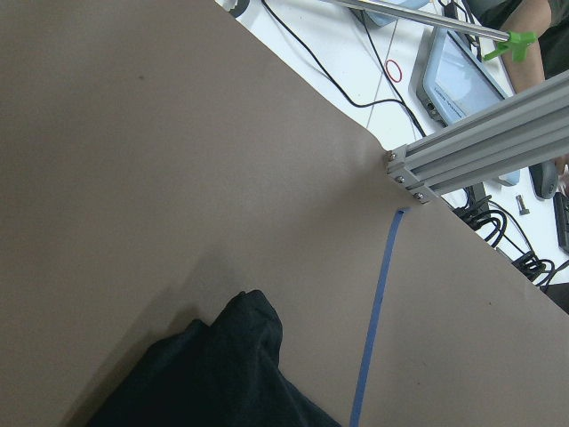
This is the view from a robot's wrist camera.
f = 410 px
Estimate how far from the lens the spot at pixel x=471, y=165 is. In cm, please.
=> That's 39.8 centimeters.
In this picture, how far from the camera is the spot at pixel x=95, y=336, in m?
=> Somewhere near 0.247 meters.
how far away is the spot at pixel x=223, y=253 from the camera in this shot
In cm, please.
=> The depth is 31.1 centimeters.
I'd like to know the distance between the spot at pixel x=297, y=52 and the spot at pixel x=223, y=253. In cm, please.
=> Close to 38.0 centimeters.
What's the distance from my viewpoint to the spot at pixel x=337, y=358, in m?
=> That's 0.349 meters.
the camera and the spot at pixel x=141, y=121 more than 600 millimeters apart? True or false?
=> False.
